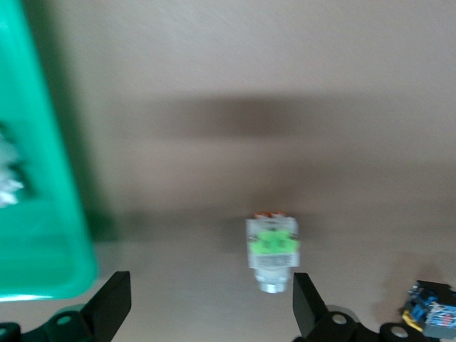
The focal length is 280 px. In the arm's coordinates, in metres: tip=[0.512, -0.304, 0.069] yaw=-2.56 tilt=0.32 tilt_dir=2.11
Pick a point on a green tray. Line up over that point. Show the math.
Green tray: pixel (46, 252)
Where the gripper would land: (219, 207)
Offset right in the picture ~ -0.162 m
Offset up in the picture ~ -0.043 m
Picture right, in the arm's axes = (cos(yaw), sin(yaw)) = (cos(-2.56), sin(-2.56)) = (-0.836, -0.549)
Picture up, in the arm's axes = (-sin(yaw), cos(yaw)) = (0.549, -0.836)
Move = offset right * picture right + offset up * picture up = -0.162 * (-0.836, -0.549) + (-0.043) * (0.549, -0.836) = (0.112, 0.125) m
Target = tip + move = (0.512, -0.304) + (0.112, 0.125) = (0.624, -0.179) m
Distance to move = sqrt(0.112**2 + 0.125**2) = 0.168 m
Lined up before the move (within 0.02 m)? 0.168 >= 0.02, so no
